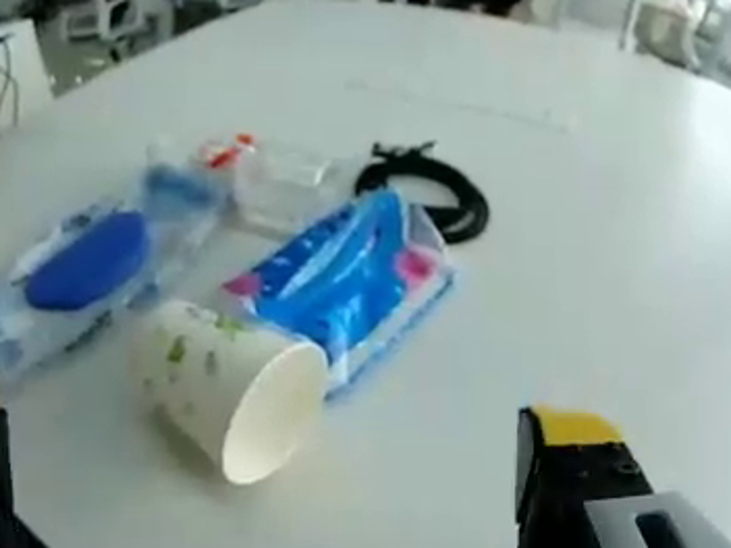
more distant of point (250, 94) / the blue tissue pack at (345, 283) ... point (250, 94)
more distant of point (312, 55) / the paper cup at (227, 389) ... point (312, 55)
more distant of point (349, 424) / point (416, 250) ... point (416, 250)
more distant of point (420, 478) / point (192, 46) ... point (192, 46)
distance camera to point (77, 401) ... 0.20 metres
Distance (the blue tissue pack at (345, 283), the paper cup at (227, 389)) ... 0.12 metres
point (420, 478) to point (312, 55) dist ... 0.63 metres
